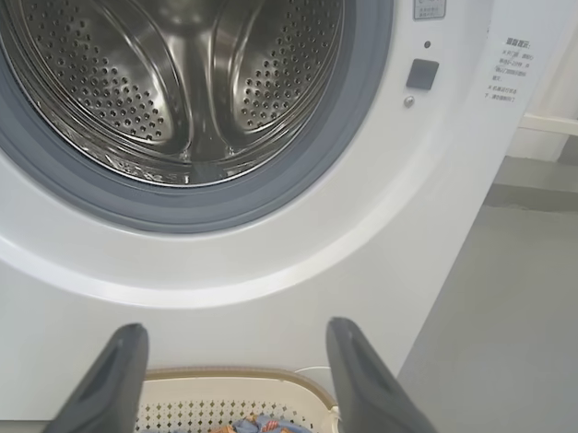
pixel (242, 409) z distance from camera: 514 millimeters
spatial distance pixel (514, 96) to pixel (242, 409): 418 millimeters
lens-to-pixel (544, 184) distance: 1407 millimeters
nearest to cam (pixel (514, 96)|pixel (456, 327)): Pixel (514, 96)
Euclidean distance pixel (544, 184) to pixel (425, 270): 1114 millimeters
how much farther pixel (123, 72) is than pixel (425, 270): 135 millimeters
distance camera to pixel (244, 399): 510 millimeters
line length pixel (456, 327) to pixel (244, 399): 501 millimeters
